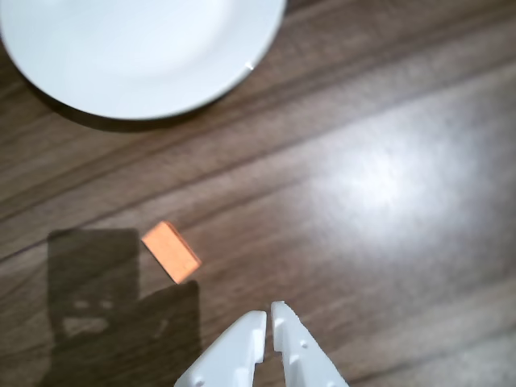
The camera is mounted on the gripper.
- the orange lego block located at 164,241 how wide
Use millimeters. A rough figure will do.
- 20 millimetres
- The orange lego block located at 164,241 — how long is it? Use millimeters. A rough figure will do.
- 37 millimetres
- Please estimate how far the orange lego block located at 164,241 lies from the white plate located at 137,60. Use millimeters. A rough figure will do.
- 125 millimetres
